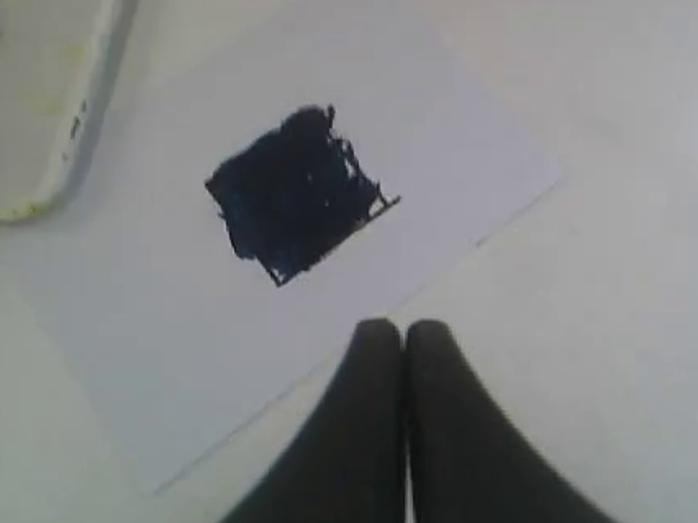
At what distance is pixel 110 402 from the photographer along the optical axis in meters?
0.437

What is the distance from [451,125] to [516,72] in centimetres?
5.8

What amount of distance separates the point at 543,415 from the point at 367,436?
345mm

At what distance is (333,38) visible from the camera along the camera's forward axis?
52.0 centimetres

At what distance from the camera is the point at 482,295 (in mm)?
445

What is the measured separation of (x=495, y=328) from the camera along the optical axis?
437mm

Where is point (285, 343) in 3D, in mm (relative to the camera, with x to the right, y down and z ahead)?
(-34, 44, 442)

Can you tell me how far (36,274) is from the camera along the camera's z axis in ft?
1.540

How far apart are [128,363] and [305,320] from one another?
0.314 ft

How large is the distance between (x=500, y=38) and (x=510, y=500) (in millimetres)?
473

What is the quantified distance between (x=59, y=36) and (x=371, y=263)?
260 mm

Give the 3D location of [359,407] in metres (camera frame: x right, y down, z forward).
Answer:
(0.001, 0.017, 0.096)

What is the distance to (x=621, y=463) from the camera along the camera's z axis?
1.333 feet

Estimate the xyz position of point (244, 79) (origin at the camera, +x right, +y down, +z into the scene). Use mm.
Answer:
(-66, -116, 512)

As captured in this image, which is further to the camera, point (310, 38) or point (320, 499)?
point (310, 38)

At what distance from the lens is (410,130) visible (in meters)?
0.489

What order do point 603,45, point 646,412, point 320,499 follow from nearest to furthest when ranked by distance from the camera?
point 320,499 < point 646,412 < point 603,45

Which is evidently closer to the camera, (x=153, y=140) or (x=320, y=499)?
(x=320, y=499)

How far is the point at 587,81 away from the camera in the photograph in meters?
0.497

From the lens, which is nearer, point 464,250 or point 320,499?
point 320,499

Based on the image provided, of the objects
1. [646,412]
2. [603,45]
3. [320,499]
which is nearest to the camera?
[320,499]

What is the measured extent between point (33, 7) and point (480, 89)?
302 mm

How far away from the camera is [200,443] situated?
42.6 cm
